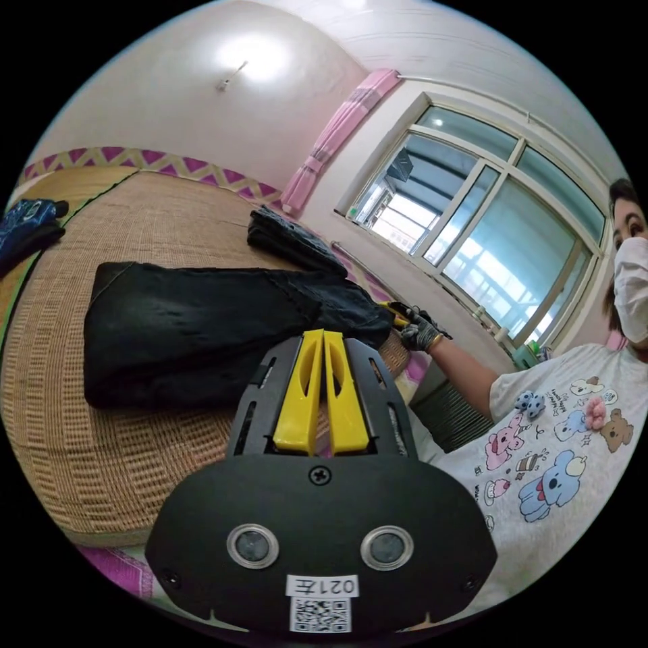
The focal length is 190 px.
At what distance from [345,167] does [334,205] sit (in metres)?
0.440

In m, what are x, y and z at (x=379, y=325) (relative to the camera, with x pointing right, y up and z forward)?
(0.133, 0.012, 0.487)

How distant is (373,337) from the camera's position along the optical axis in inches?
17.86

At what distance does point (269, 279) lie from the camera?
0.373 meters

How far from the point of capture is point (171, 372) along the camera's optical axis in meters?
0.143

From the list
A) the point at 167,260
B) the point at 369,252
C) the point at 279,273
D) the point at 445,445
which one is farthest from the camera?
the point at 369,252

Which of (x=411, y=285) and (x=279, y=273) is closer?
(x=279, y=273)

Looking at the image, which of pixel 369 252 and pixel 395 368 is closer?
pixel 395 368

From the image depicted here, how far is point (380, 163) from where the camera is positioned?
4.564 ft

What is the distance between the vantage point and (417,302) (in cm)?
123.3

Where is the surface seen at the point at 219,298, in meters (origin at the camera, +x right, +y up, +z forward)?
(-0.169, 0.049, 0.263)

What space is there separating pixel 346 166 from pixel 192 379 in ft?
6.897

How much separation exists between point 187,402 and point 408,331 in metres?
0.536

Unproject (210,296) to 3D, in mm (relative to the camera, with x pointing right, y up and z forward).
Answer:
(-180, 50, 257)

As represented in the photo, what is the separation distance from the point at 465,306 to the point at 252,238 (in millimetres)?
1307

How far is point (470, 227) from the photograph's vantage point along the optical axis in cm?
107.6

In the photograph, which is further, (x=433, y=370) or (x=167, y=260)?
(x=433, y=370)

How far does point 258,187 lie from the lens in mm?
1657

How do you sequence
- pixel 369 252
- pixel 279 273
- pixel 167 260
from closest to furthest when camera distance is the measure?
pixel 167 260 < pixel 279 273 < pixel 369 252

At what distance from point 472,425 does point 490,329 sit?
0.634 metres

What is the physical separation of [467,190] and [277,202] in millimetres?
1963

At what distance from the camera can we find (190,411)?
14.5 centimetres

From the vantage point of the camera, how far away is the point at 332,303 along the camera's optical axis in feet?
1.508
